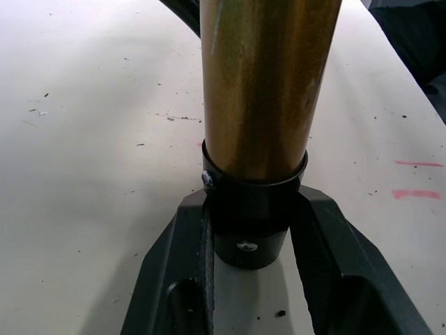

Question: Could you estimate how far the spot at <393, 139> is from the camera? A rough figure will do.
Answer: 6 inches.

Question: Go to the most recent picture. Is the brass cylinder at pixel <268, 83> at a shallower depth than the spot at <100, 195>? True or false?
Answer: True.

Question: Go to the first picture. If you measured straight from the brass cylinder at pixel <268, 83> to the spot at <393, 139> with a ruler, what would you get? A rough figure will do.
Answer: 5 inches.

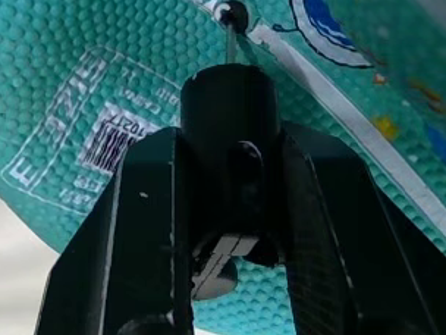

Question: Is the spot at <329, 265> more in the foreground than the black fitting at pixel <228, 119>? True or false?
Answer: True.

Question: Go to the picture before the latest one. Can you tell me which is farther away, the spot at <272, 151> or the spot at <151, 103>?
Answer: The spot at <151, 103>.

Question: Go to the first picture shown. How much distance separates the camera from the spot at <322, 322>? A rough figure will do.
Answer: 3 inches.

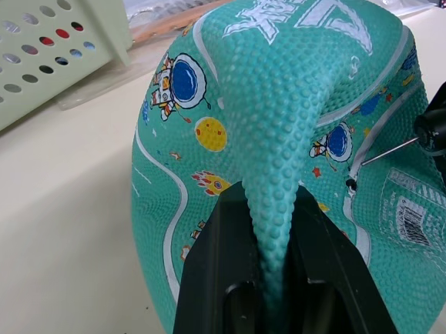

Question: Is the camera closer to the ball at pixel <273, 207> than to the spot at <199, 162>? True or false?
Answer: True.

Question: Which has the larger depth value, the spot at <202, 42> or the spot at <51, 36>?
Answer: The spot at <51, 36>.

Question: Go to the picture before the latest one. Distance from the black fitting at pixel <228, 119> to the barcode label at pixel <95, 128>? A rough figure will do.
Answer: 1 inch.

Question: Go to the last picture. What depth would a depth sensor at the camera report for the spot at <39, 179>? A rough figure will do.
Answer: 10 inches.

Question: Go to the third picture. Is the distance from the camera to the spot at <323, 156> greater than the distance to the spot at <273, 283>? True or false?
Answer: True.

